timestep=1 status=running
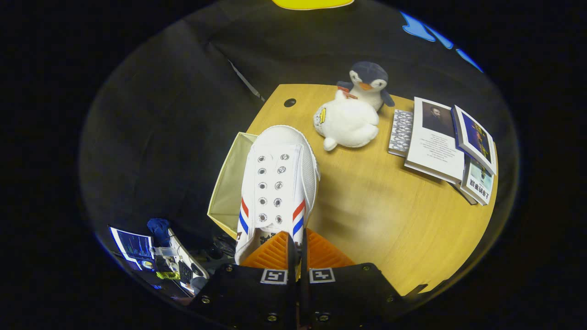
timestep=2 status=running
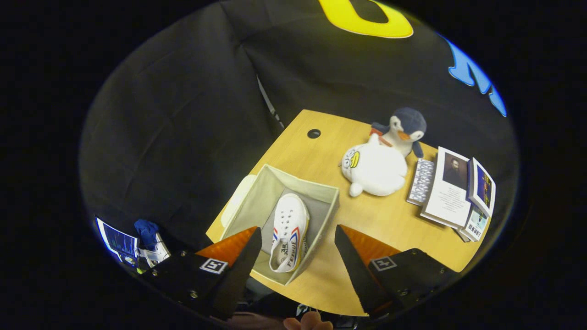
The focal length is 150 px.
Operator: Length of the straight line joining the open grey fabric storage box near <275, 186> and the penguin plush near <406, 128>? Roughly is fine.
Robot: approximately 16 inches
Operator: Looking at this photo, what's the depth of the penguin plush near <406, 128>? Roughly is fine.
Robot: approximately 11 inches
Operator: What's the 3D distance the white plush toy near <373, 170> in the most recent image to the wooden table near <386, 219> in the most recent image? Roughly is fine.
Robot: approximately 7 inches
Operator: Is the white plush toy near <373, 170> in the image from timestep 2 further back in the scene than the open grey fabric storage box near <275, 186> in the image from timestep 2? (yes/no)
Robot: no
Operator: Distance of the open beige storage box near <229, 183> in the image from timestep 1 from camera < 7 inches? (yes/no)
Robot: no
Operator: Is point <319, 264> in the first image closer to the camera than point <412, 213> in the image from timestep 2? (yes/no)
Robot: yes
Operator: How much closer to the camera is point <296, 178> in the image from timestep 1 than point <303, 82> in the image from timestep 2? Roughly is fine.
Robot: 17 inches
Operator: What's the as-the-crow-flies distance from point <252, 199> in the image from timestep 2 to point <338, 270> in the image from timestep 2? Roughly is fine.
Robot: approximately 13 inches
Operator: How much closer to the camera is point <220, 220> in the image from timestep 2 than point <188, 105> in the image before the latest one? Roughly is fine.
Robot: 5 inches
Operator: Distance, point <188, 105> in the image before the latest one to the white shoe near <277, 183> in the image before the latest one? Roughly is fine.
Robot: approximately 34 inches
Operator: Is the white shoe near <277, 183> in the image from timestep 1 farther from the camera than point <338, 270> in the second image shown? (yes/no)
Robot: no
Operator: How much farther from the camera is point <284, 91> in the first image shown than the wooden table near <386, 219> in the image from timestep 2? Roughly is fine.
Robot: 13 inches
